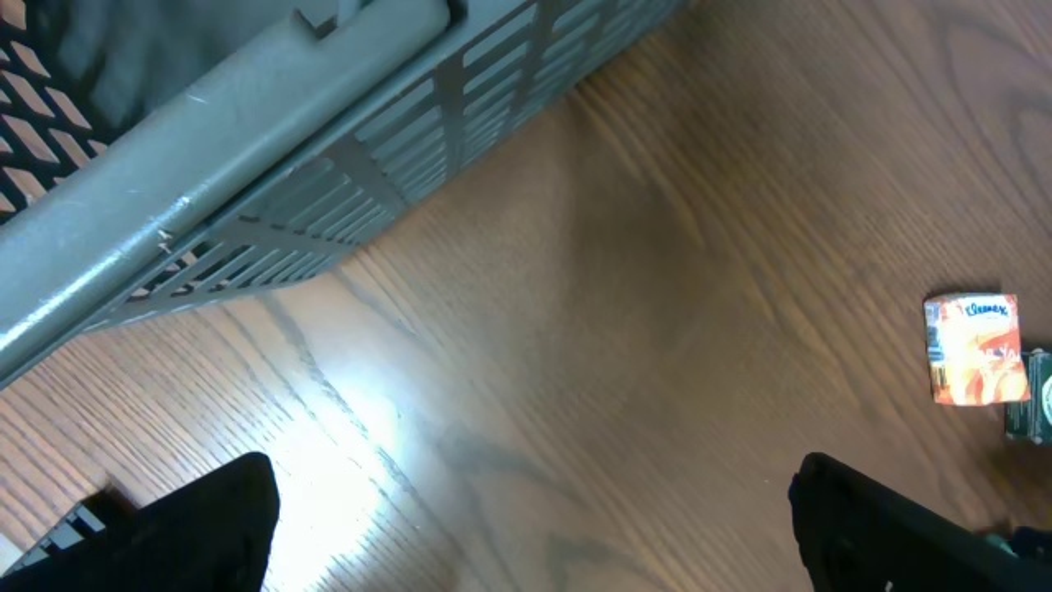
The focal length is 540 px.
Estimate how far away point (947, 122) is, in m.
0.388
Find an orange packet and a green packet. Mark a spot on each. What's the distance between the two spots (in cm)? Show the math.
Orange packet: pixel (973, 319), depth ≈ 35.5 cm
Green packet: pixel (1028, 426), depth ≈ 37.1 cm
Difference in the image plane ≈ 9.2 cm
Depth difference = 37.1 - 35.5 = 1.6 cm
Straight-line distance = √(difference in the image plane² + depth difference²) = √(9.2² + 1.6²) = 9.3 cm
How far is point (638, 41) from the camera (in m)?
0.366
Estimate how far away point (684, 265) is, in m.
0.367
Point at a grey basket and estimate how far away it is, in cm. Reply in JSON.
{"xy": [334, 115], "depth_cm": 12.0}
